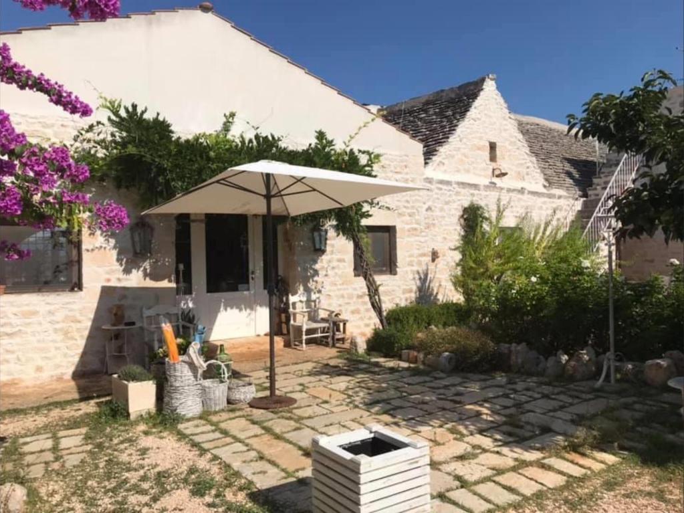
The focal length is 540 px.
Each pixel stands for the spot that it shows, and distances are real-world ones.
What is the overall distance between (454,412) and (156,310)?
4396 mm

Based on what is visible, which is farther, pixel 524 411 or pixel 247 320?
pixel 247 320

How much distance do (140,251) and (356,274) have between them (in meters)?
4.03

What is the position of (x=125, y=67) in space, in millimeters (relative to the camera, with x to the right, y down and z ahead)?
(-3050, -2655, 7564)

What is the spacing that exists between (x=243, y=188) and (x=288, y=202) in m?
1.30

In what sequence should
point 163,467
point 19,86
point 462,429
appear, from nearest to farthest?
point 19,86
point 163,467
point 462,429

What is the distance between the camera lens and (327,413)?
5.53 m

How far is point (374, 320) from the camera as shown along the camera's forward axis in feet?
33.7

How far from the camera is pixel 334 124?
9719mm

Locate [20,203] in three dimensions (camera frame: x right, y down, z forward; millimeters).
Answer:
(-1893, -311, 3163)

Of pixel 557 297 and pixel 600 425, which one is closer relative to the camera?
pixel 600 425

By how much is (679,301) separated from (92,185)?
7.76 meters

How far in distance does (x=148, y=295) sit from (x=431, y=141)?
23.4 ft

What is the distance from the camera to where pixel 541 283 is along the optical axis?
24.8 ft

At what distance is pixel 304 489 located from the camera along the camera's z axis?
12.4 ft

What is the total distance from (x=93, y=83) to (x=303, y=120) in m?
3.39

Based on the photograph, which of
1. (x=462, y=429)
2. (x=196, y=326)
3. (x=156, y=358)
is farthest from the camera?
(x=196, y=326)

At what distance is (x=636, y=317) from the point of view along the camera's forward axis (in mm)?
6819

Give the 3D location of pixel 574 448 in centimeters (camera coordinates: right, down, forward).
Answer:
(191, 158, 442)

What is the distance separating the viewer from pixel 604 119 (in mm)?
4900

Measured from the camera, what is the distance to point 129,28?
754 centimetres

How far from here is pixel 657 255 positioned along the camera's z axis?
46.9 ft
